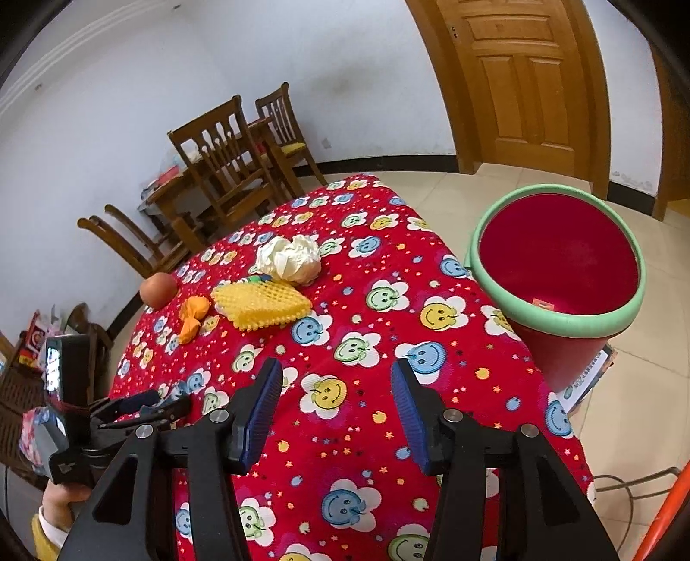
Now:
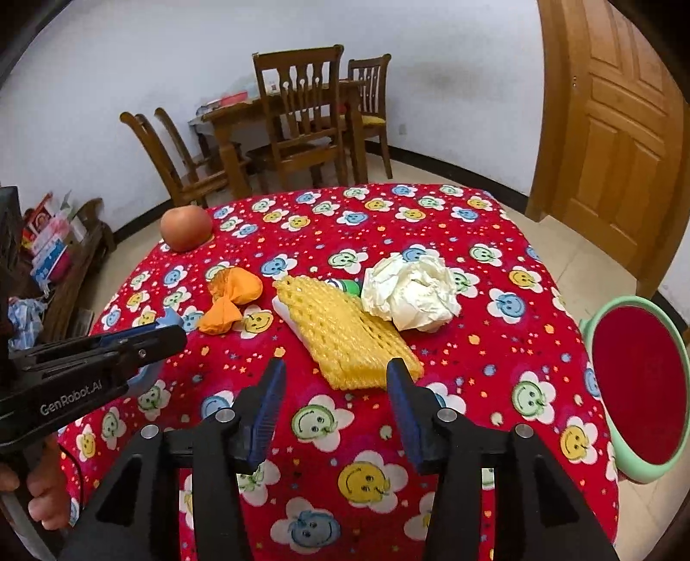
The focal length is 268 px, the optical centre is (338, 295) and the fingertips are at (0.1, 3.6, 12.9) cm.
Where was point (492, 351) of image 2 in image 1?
[350, 279]
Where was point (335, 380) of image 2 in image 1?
[240, 327]
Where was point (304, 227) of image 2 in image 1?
[233, 258]
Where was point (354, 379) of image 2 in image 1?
[252, 322]
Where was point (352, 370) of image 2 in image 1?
[246, 316]
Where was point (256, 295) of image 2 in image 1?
[206, 308]
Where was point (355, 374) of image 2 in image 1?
[250, 318]
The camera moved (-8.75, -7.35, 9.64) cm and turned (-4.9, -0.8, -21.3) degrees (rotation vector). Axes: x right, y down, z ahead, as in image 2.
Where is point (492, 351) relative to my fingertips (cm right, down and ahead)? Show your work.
Match in image 1: (350, 279)
Lens distortion: too large to triangulate
Depth ≈ 16.9 cm
Right of the camera ≈ 11.2 cm
Down from the camera ≈ 4.1 cm
Offset = (right, down, depth) - fingertips = (11.2, 4.1, 16.9) - (0.1, 3.6, 12.9) = (11.1, 0.5, 4.0) cm
Between the fingers? no
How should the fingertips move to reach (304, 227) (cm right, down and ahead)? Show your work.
Match in image 1: (233, 258)
Lens distortion: too large to triangulate
Depth ≈ 32.4 cm
Right of the camera ≈ -4.3 cm
Down from the camera ≈ -8.5 cm
Offset = (right, down, depth) - fingertips = (-4.3, -8.5, 32.4) - (0.1, 3.6, 12.9) = (-4.4, -12.1, 19.5) cm
Between the fingers? no
